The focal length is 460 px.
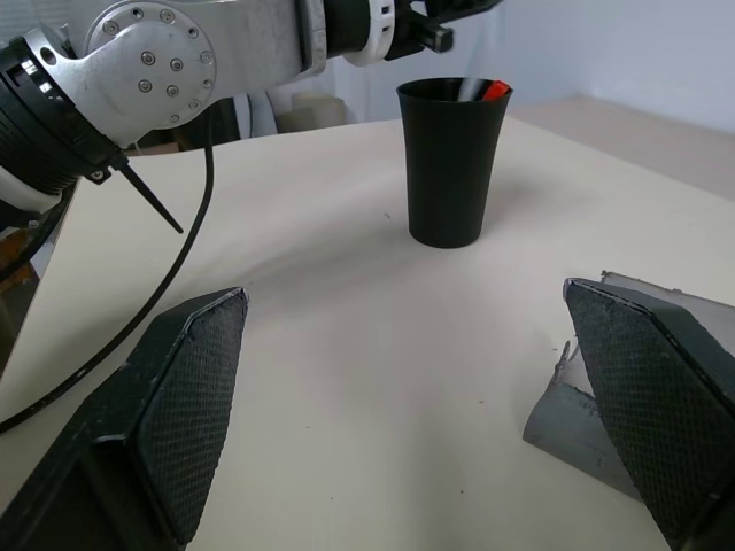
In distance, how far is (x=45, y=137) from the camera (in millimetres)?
186

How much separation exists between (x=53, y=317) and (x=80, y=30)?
0.204 meters

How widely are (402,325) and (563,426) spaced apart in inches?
4.36

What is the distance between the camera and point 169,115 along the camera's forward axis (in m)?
0.202

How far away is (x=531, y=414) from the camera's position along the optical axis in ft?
0.680

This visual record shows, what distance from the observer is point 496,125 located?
31.5 centimetres

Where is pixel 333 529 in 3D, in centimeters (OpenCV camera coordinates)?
(-1.1, 10.1, 17.8)

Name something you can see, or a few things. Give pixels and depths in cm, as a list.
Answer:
- red-ended marker [495,90]: 32.3 cm

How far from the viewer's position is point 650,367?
0.072 meters

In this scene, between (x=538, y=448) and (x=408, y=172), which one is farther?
(x=408, y=172)

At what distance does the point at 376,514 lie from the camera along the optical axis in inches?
7.19

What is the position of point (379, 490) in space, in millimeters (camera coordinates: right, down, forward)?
(8, 92, 192)

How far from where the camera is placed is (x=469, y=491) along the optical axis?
7.45 inches

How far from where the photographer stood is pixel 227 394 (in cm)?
8.6

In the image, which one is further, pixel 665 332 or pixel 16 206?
pixel 16 206

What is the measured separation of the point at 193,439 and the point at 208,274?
280 mm

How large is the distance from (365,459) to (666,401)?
15.7 cm
